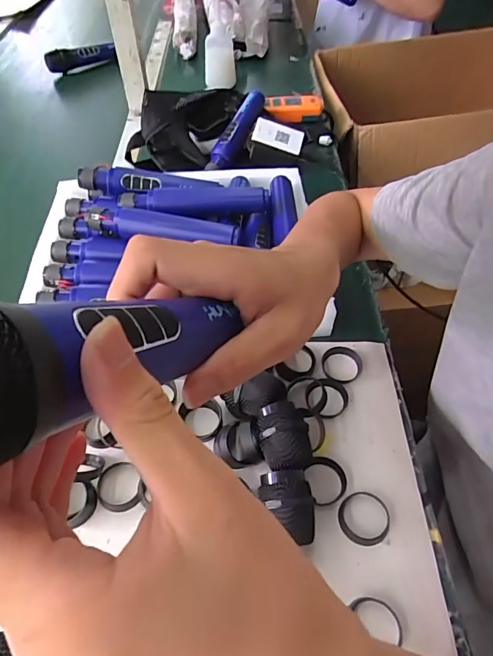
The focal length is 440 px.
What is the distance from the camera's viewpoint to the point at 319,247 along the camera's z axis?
1.018ft

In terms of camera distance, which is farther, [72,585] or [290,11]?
[290,11]

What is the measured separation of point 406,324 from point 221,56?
2.199ft

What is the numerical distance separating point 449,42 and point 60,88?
0.95m

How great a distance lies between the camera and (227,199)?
0.55 meters

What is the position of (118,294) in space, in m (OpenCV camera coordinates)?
(-0.057, -0.015, 0.194)

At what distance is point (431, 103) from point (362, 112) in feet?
0.62

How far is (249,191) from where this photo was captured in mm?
550

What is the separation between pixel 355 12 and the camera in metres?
1.19

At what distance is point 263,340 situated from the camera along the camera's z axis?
20.8cm

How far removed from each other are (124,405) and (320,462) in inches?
13.06

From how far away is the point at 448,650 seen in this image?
0.33m

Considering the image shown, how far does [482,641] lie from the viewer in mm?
418

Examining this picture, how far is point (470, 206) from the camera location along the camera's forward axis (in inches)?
12.06

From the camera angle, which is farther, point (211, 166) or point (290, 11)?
point (290, 11)

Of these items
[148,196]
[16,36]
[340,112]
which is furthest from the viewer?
[16,36]

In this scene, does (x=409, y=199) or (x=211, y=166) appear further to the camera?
(x=211, y=166)

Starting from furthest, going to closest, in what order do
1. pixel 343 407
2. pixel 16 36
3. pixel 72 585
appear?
1. pixel 16 36
2. pixel 343 407
3. pixel 72 585

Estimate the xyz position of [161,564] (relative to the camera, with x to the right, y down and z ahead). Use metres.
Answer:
(-0.022, 0.061, 0.112)

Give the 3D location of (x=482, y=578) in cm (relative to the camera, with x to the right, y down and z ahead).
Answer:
(23.9, 25.4, 44.2)

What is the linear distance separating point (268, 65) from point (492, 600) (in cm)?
109.4

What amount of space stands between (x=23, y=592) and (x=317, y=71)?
111.2 cm

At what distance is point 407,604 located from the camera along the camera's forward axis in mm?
352
